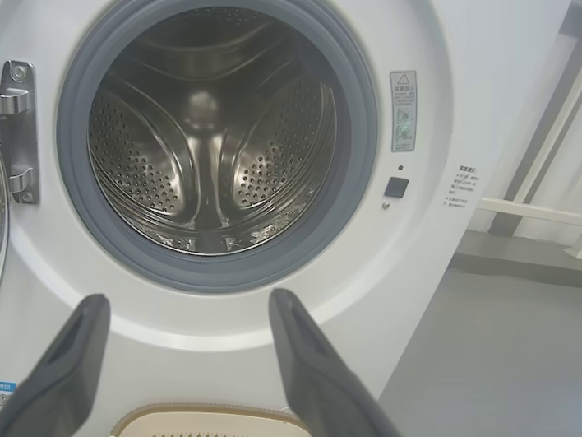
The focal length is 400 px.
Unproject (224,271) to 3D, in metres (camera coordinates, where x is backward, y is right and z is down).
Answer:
(-0.479, -0.078, 0.062)

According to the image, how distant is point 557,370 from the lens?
106.8 centimetres

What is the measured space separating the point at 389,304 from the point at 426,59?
10.77 inches

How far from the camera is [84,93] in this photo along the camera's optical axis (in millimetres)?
340

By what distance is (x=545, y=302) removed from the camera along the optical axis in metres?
1.405

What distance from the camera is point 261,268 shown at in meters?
0.480

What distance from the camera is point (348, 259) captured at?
50.2 cm

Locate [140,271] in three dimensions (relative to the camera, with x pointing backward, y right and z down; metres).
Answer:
(-0.439, -0.168, 0.059)

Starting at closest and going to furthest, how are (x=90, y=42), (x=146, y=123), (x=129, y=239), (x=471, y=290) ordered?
(x=90, y=42) < (x=129, y=239) < (x=146, y=123) < (x=471, y=290)

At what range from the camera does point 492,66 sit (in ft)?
1.379

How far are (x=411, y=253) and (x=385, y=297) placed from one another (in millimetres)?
62

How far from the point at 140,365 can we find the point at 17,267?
0.632 feet

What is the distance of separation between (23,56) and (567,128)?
1.390 m

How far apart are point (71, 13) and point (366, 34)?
0.258 m

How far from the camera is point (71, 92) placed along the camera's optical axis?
335 mm

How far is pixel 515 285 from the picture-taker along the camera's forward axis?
146.8 centimetres

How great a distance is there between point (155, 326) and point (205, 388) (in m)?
0.114

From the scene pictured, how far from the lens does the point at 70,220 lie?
0.390m

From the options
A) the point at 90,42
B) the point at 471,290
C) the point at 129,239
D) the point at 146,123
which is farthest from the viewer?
the point at 471,290

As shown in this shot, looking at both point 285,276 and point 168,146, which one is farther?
point 168,146

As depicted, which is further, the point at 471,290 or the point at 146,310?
the point at 471,290

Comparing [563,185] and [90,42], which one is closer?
[90,42]

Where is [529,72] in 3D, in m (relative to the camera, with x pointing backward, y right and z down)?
(-0.434, 0.219, -0.136)
